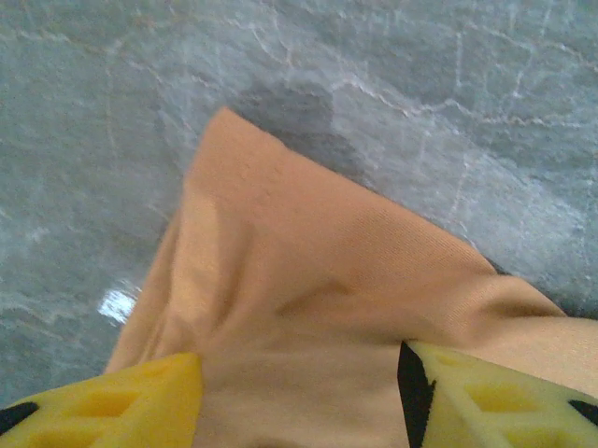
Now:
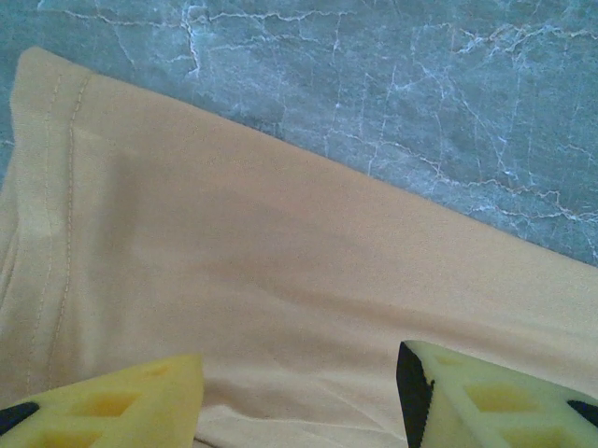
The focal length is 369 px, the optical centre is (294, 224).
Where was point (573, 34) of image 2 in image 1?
out of view
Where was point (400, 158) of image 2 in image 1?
[565, 68]
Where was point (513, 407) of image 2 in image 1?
on the gripper
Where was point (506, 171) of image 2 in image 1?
out of view
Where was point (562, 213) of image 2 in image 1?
out of view
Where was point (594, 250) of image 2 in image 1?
out of view
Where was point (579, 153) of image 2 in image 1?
out of view
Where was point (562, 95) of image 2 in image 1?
out of view
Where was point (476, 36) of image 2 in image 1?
out of view
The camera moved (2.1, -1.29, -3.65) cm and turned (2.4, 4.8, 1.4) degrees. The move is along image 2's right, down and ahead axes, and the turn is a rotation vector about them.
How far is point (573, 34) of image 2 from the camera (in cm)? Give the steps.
In image 1: out of view, so can't triangulate
Depth by eye: about 13.7 cm
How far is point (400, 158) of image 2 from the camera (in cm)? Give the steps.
In image 1: (565, 68)
Lens distortion: small
With the camera's turn undone = (565, 68) rotated by (-2.4, -4.8, -1.4) degrees = (513, 88)
Shift in x = 513 - 400 = 113 px
Pixels from centre = 513 - 294 = 219 px
Depth = (focal length * move right - pixels from centre * move ahead) / shift = (369 * 2.1 - 219 * (-3.65)) / 113 = (774.9 - (-799.35)) / 113 = 1574.25 / 113 = 13.9 cm
